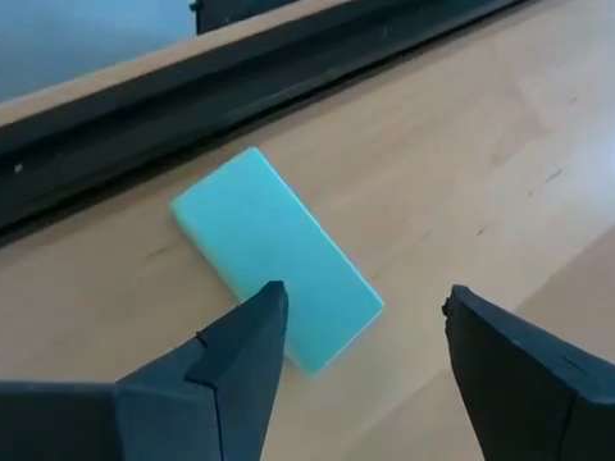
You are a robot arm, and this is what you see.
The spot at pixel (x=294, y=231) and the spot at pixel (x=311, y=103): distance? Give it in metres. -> 0.050 metres
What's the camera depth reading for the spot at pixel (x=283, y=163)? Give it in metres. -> 0.136 metres
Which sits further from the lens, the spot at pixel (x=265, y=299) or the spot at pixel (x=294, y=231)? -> The spot at pixel (x=294, y=231)
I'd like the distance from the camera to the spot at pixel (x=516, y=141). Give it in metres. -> 0.166 metres
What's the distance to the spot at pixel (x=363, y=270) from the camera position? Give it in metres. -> 0.134 metres
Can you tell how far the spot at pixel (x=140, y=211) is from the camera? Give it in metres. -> 0.120 metres
